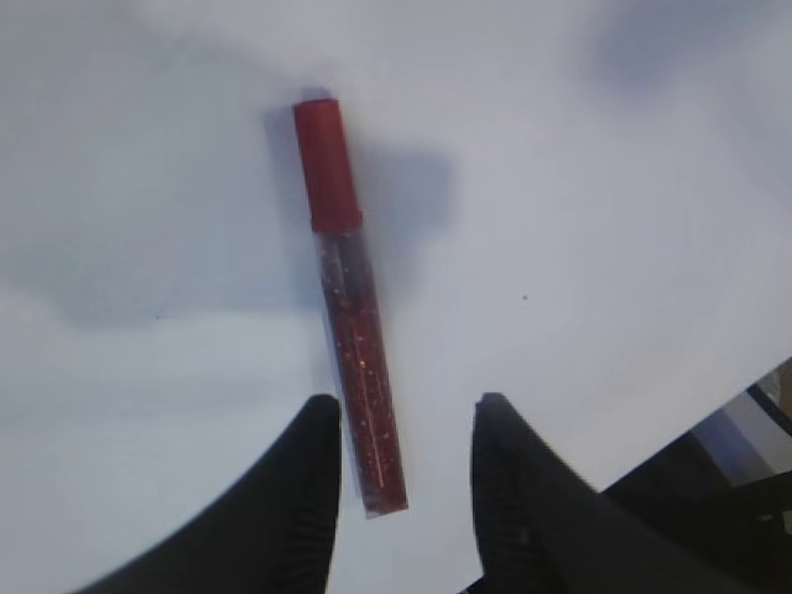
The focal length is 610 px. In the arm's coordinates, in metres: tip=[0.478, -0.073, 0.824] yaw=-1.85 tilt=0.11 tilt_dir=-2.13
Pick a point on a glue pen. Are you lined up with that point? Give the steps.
Glue pen: pixel (350, 317)
Going straight down, the gripper lands at: (385, 313)
Gap right in the image ~ -0.010 m
Gap up in the image ~ 0.001 m
Image right, in the arm's axes = (cos(yaw), sin(yaw)) = (cos(-1.85), sin(-1.85)) = (-0.276, -0.961)
Image up, in the arm's axes = (-sin(yaw), cos(yaw)) = (0.961, -0.276)
Move = gap right * image right + gap up * image up = -0.010 * (-0.276, -0.961) + 0.001 * (0.961, -0.276) = (0.004, 0.009) m
New position = tip + move = (0.478, -0.073) + (0.004, 0.009) = (0.482, -0.064) m
Length of the move = sqrt(0.004**2 + 0.009**2) = 0.010 m
Lined up (within 0.02 m)? 0.010 < 0.02, so yes
